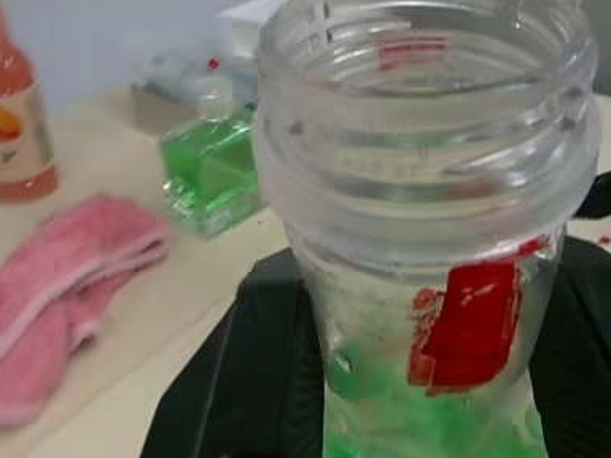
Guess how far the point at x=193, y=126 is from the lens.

52.9 cm

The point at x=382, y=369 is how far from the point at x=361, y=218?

2.2 cm

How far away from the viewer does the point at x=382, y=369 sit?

7.6 cm

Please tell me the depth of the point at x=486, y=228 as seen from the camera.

6.2 cm

